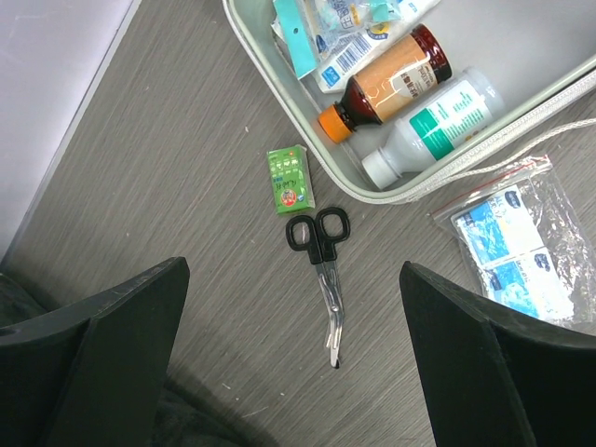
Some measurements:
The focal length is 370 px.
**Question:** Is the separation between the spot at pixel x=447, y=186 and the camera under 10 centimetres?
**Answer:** No.

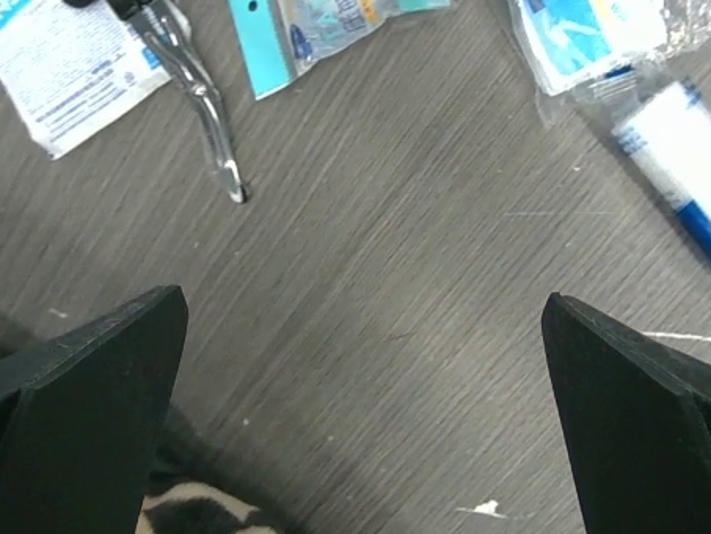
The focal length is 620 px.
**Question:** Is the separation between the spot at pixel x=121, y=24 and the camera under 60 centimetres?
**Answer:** Yes.

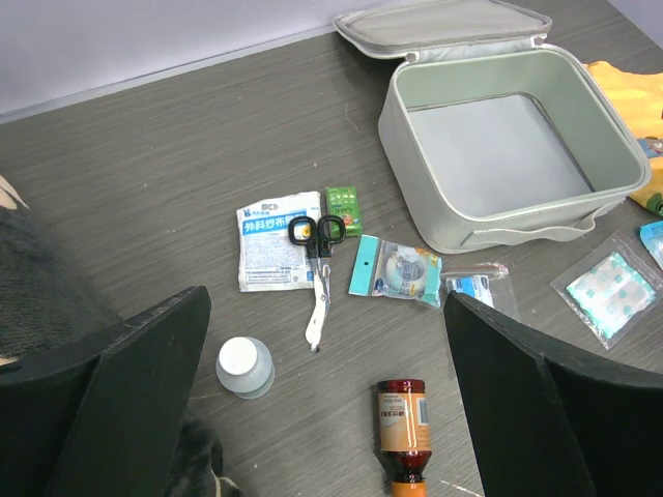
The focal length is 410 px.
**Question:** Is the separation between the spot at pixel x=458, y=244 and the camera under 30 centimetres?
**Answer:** No.

